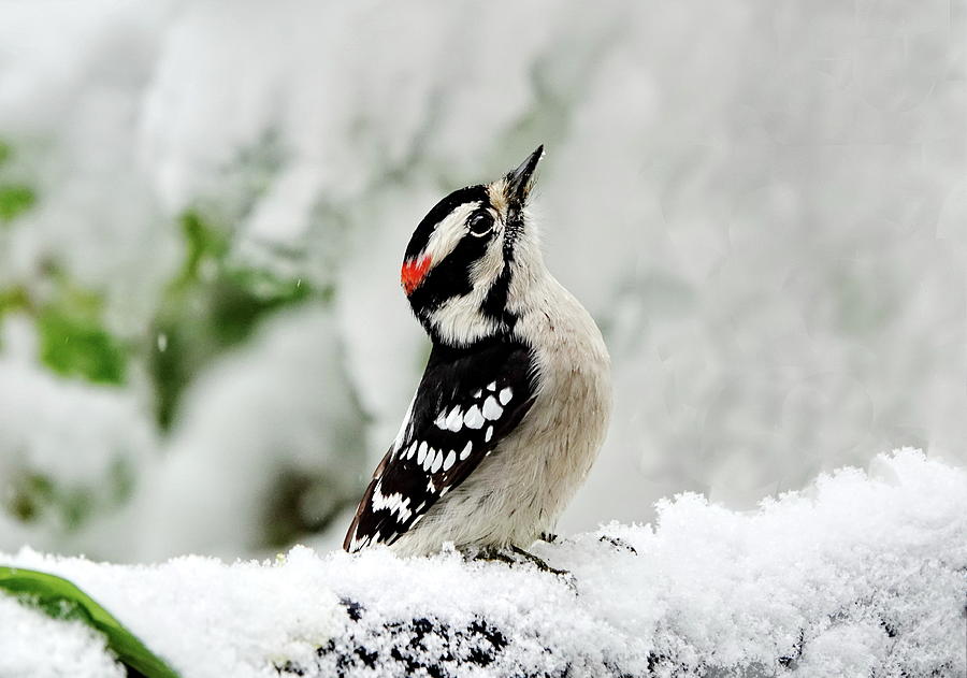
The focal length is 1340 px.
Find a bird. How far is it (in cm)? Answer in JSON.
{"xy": [488, 387], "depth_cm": 36.9}
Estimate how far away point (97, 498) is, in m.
0.473
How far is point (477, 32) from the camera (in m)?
0.508
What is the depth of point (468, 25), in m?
0.512
